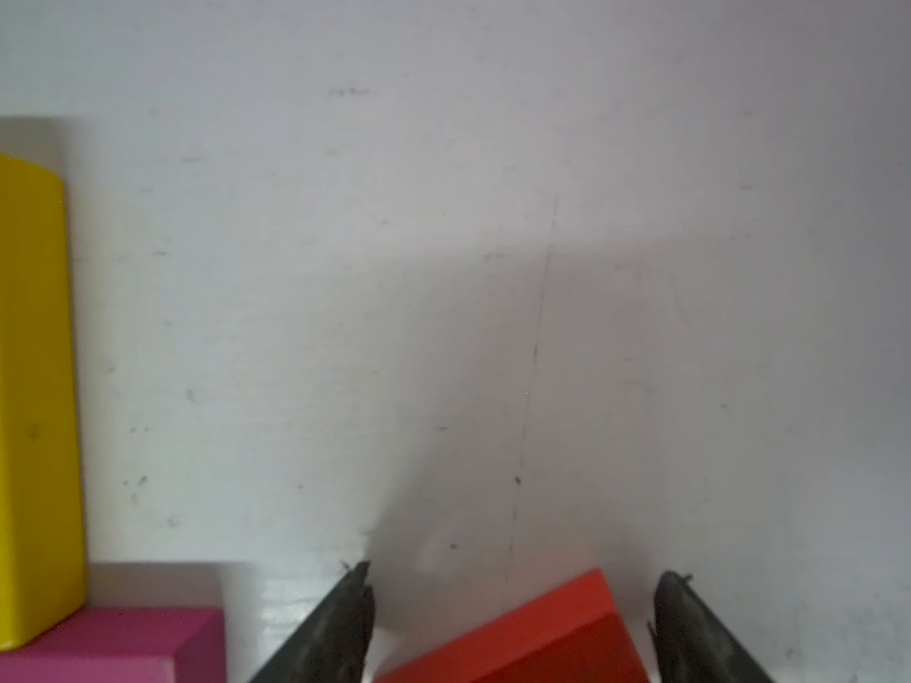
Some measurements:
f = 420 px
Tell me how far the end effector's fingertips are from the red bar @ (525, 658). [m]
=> About 0.014 metres.
